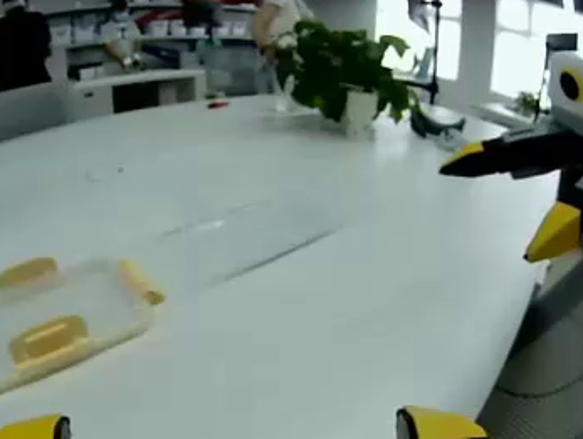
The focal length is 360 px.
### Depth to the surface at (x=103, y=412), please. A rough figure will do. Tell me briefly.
Roughly 17 centimeters.

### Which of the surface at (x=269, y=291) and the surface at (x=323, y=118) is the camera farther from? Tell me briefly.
The surface at (x=323, y=118), by depth.

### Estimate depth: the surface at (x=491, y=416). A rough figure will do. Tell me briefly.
Around 20 centimeters.

